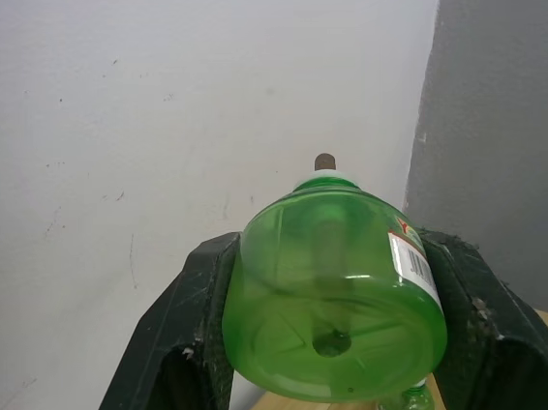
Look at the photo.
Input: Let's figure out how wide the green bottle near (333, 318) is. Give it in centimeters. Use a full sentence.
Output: To grasp the green bottle near (333, 318), the gripper must open about 4.2cm.
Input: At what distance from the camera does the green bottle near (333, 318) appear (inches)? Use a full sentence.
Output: Relative to the camera, the green bottle near (333, 318) sits at a depth of 2.8in.
